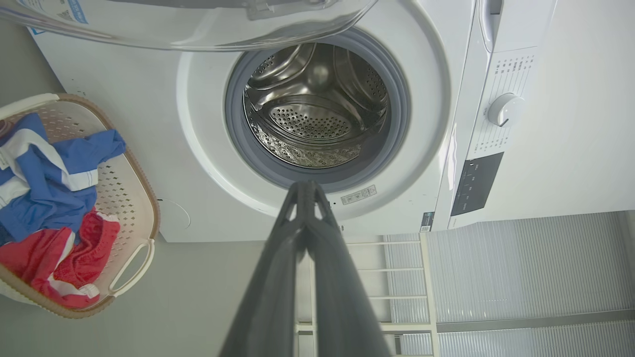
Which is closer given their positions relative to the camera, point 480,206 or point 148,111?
point 148,111

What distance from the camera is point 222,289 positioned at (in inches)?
38.79

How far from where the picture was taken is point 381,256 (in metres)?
2.030

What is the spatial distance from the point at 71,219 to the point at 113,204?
0.105 meters

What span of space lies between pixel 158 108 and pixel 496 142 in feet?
2.110

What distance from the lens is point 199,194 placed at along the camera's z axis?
557 mm

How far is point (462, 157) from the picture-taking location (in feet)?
1.560

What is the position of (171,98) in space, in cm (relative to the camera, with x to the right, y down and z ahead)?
(-25.4, -12.9, 43.0)

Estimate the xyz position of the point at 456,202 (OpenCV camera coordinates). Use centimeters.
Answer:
(31.9, 6.9, 54.1)

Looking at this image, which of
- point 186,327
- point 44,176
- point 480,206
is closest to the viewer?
point 44,176

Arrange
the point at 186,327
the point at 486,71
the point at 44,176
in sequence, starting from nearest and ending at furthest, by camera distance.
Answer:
the point at 44,176, the point at 486,71, the point at 186,327

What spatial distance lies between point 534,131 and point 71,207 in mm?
835

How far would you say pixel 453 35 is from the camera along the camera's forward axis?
1.165 ft

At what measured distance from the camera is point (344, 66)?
2.451 feet

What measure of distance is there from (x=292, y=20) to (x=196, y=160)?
32.8 centimetres

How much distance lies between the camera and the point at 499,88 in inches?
15.85

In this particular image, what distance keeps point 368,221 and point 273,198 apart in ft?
0.767

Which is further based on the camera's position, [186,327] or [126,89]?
[186,327]

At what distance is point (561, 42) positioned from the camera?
36.9cm

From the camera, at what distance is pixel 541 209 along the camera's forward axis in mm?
610

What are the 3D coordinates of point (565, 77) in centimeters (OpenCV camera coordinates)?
(44.5, -16.7, 40.4)

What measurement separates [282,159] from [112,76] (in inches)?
13.66
